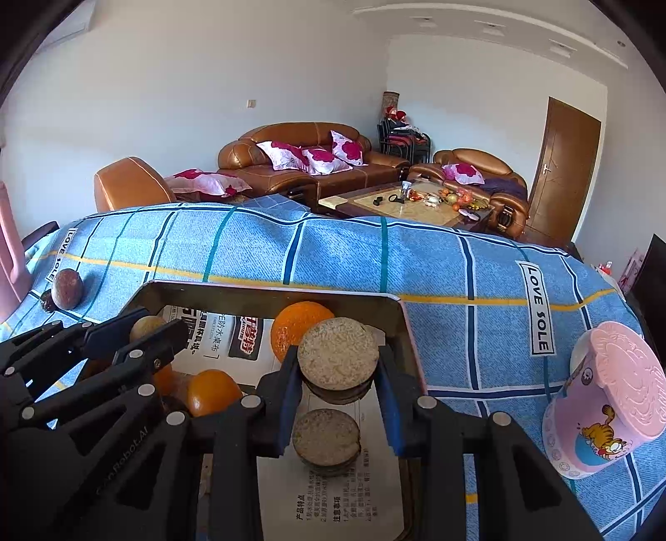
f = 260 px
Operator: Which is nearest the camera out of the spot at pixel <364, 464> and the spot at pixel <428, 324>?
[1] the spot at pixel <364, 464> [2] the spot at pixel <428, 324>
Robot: [1] the spot at pixel <364, 464>
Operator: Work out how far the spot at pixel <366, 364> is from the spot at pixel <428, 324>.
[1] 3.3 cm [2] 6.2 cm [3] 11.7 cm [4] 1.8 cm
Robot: [3] 11.7 cm
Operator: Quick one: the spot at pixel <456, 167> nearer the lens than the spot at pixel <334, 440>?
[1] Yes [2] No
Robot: [2] No
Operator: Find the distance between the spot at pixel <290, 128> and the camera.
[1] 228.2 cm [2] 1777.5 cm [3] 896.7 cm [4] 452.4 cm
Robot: [1] 228.2 cm
